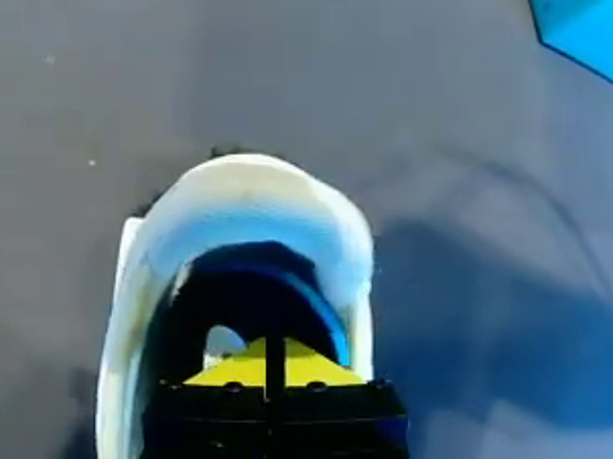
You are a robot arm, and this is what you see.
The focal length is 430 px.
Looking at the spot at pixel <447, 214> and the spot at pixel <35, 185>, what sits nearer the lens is the spot at pixel <35, 185>.
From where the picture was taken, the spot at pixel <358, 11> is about 22.7 centimeters away.
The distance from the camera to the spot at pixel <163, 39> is 19.1 centimeters.
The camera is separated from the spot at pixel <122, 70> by 18.3 centimeters.
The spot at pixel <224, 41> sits 20.0 centimeters from the camera.
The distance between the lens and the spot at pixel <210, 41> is 19.8 centimeters.
